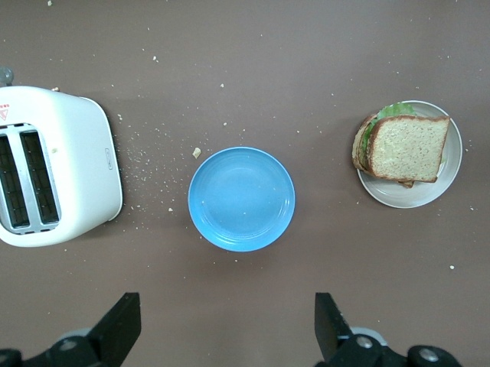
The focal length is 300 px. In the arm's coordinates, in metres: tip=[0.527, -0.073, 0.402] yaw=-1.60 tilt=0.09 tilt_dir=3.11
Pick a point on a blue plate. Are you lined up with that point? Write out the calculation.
Blue plate: pixel (242, 189)
Where the gripper would land: (242, 182)
Offset right in the image ≈ -0.001 m
Offset up in the image ≈ -0.012 m
Image right, in the arm's axes = (cos(yaw), sin(yaw)) = (cos(-1.60), sin(-1.60)) = (-0.029, -1.000)
Image up, in the arm's axes = (-sin(yaw), cos(yaw)) = (1.000, -0.029)
Move = offset right · image right + offset up · image up = -0.001 · (-0.029, -1.000) + (-0.012) · (1.000, -0.029) = (-0.012, 0.001) m
Goal = tip + move = (0.527, -0.073) + (-0.012, 0.001) = (0.515, -0.072) m
Distance to move = √((-0.012)² + 0.001²) = 0.012 m
Lined up (within 0.02 m)? 0.012 < 0.02, so yes
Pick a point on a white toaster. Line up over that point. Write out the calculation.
White toaster: pixel (60, 180)
Where the gripper would land: (242, 182)
Offset right in the image ≈ -0.243 m
Offset up in the image ≈ 0.034 m
Image right, in the arm's axes = (cos(yaw), sin(yaw)) = (cos(-1.60), sin(-1.60)) = (-0.029, -1.000)
Image up, in the arm's axes = (-sin(yaw), cos(yaw)) = (1.000, -0.029)
Move = offset right · image right + offset up · image up = -0.243 · (-0.029, -1.000) + 0.034 · (1.000, -0.029) = (0.041, 0.242) m
Goal = tip + move = (0.527, -0.073) + (0.041, 0.242) = (0.568, 0.169) m
Distance to move = √(0.041² + 0.242²) = 0.245 m
Lined up already (within 0.02 m)? 0.245 ≥ 0.02, so no
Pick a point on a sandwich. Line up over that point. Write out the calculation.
Sandwich: pixel (399, 144)
Where the gripper would land: (242, 182)
Offset right in the image ≈ 0.257 m
Offset up in the image ≈ 0.069 m
Image right, in the arm's axes = (cos(yaw), sin(yaw)) = (cos(-1.60), sin(-1.60)) = (-0.029, -1.000)
Image up, in the arm's axes = (-sin(yaw), cos(yaw)) = (1.000, -0.029)
Move = offset right · image right + offset up · image up = 0.257 · (-0.029, -1.000) + 0.069 · (1.000, -0.029) = (0.062, -0.259) m
Goal = tip + move = (0.527, -0.073) + (0.062, -0.259) = (0.589, -0.332) m
Distance to move = √(0.062² + (-0.259)²) = 0.266 m
Lined up already (within 0.02 m)? 0.266 ≥ 0.02, so no
